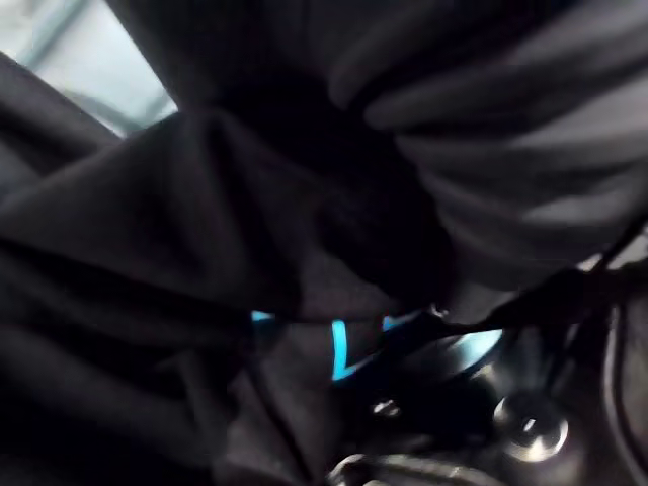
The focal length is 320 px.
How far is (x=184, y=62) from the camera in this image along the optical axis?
0.061 meters

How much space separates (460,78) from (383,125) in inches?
0.57

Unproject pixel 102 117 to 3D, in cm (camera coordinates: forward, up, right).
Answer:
(11.5, 5.2, -8.2)

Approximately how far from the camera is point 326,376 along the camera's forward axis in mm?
95

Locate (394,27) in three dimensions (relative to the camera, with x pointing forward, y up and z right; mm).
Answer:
(40, 29, 8)

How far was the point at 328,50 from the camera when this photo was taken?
0.161 ft

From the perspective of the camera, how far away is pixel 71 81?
0.139 meters

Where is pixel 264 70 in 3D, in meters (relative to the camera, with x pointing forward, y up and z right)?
(0.059, 0.036, -0.012)

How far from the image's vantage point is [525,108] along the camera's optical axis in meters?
0.040

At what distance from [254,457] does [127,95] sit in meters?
0.130

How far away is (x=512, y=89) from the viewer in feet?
0.127

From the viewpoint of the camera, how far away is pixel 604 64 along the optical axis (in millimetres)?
36

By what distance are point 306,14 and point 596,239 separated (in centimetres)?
5.8

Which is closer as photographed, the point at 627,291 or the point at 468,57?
the point at 468,57

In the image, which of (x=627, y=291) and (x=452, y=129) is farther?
(x=627, y=291)

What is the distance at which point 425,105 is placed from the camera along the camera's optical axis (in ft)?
0.149

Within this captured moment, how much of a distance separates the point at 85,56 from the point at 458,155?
156 mm

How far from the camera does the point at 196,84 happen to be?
6.4 centimetres

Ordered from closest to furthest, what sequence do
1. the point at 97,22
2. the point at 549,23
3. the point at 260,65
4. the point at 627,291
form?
the point at 549,23 < the point at 260,65 < the point at 627,291 < the point at 97,22

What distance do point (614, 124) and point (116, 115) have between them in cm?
13.9

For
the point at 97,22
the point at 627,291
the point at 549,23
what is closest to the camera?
the point at 549,23

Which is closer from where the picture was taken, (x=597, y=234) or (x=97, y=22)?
(x=597, y=234)

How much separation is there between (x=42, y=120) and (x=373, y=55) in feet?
0.392
